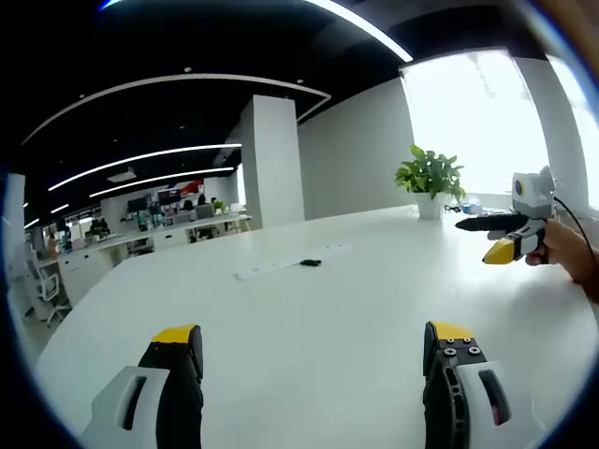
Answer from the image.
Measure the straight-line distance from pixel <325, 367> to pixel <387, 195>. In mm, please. around 2469 millimeters
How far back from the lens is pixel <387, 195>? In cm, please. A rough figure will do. around 232 centimeters
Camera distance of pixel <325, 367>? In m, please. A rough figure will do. around 0.14 meters
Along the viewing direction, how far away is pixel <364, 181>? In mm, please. around 2564 millimeters
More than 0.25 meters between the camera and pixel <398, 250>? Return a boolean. true
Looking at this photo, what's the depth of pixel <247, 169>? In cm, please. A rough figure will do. around 260 centimeters
